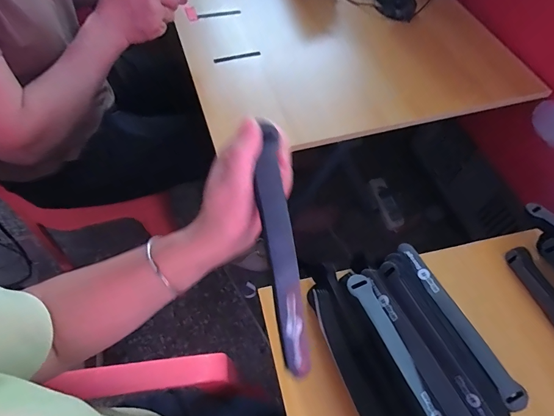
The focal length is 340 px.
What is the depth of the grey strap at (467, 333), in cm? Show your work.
Endpoints: (408, 244), (524, 409)
True size ≈ 21.8 cm
Size in the image = √((524 - 408)² + (409 - 244)²) = 202 px
Depth = focal length × true size / size in the image = 340 × 21.8 / 202 = 36.7 cm
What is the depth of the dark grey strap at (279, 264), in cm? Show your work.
Endpoints: (260, 121), (297, 377)
True size ≈ 20.0 cm
Size in the image = √((297 - 260)² + (377 - 121)²) = 259 px
Depth = focal length × true size / size in the image = 340 × 20.0 / 259 = 26.3 cm
